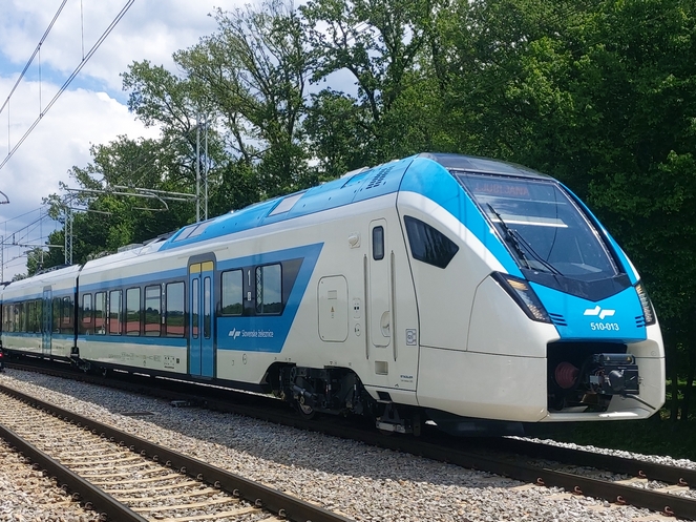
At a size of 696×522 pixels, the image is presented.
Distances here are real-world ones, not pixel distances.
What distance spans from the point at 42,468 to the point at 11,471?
1.10 ft

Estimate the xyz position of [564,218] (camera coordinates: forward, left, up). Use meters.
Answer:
(9.29, -2.46, 0.48)

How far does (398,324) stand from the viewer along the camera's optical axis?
916cm

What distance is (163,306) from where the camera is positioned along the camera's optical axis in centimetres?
1592

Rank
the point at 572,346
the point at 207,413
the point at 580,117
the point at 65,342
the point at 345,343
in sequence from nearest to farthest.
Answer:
the point at 572,346, the point at 345,343, the point at 207,413, the point at 580,117, the point at 65,342

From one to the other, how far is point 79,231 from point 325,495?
233 feet

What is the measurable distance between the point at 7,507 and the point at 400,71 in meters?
29.6

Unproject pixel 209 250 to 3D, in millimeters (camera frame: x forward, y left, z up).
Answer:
(14110, 2443, 185)

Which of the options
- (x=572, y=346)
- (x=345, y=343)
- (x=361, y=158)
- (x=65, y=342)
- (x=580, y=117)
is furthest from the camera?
(x=361, y=158)

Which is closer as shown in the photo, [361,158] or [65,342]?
[65,342]

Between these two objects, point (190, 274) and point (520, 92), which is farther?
point (520, 92)

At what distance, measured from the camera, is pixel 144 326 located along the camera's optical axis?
1701 cm

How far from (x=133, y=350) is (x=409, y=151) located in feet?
42.5

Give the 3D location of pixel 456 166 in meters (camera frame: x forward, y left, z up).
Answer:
(9.45, -1.26, 1.10)

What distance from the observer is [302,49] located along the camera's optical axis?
3726 cm

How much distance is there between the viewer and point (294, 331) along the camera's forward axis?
1127cm

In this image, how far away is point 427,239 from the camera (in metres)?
8.78

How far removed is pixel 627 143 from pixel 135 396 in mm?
12934

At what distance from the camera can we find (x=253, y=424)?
39.6 ft

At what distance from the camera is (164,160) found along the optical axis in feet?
151

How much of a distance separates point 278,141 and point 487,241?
96.3 ft

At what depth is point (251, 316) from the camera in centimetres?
1254
